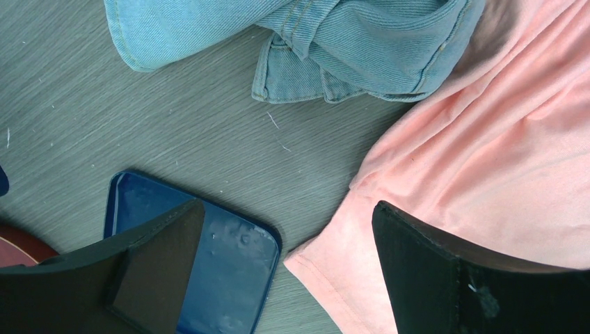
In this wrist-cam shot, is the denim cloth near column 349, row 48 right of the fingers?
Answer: yes
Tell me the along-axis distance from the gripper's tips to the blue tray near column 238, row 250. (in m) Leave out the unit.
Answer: 0.047
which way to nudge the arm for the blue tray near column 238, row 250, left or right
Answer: left
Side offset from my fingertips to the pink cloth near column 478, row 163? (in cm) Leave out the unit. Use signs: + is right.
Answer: +13.7
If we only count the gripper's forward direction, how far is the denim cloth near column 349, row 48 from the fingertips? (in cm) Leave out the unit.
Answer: 6.8
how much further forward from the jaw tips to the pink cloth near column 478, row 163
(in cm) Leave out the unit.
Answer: 5.8
